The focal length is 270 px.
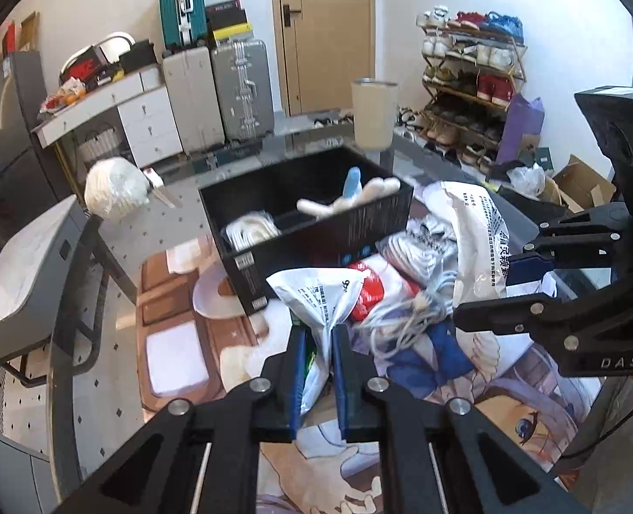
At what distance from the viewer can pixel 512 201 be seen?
47.9 cm

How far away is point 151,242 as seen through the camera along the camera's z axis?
3.233 feet

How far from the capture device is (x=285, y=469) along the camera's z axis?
13.3 cm

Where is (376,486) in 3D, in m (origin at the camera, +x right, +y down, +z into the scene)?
(0.038, 0.147, 0.121)

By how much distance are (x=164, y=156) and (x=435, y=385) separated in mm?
1839

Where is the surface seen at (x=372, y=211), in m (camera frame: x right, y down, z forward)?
(0.045, -0.037, 0.211)

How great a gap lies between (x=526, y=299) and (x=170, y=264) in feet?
1.040

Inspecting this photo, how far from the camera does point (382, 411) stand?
0.065 meters

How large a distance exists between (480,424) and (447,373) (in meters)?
0.141

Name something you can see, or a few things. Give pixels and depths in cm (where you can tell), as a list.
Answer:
- black box (308, 218)
- white printed bag (313, 296): 12.2 cm

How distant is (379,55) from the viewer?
1882mm

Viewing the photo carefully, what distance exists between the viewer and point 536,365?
161 millimetres

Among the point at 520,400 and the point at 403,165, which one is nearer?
the point at 520,400

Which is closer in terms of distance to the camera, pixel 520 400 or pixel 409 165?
pixel 520 400

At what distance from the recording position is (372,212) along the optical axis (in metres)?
0.212

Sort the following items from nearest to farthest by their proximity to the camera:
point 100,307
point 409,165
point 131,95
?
point 409,165, point 100,307, point 131,95

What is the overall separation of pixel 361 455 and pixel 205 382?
0.416ft

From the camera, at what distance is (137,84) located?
105.3 centimetres
